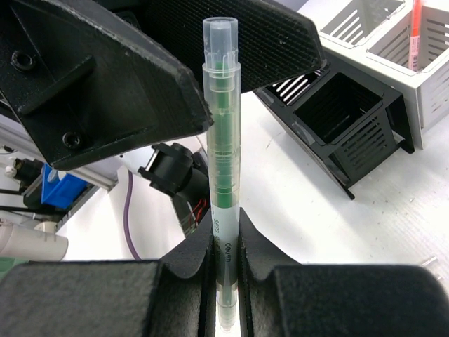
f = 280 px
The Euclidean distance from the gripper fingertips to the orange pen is 334 millimetres.
